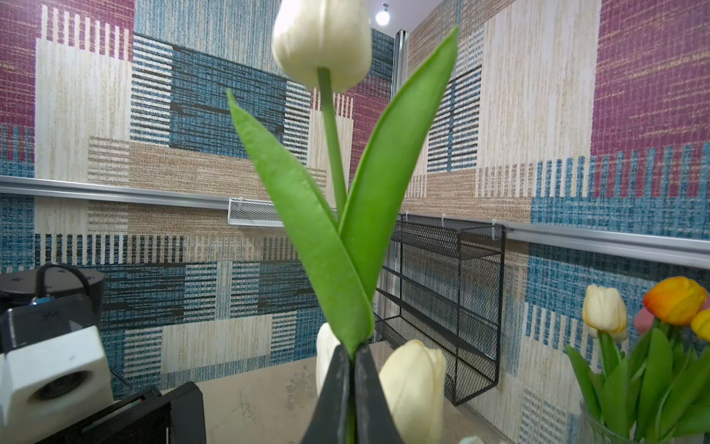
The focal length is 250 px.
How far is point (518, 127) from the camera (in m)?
0.49
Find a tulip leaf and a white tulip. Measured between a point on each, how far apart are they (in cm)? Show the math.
Tulip leaf: at (388, 162), depth ≈ 8.5 cm
White tulip: at (321, 30), depth ≈ 8.4 cm
Gap across the image ≈ 4.7 cm
Depth gap = 8.5 - 8.4 = 0.1 cm
Total distance = √(gap across the image² + depth gap²) = √(4.7² + 0.1²) = 4.7 cm
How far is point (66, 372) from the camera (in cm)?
11.8
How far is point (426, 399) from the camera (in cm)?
11.7
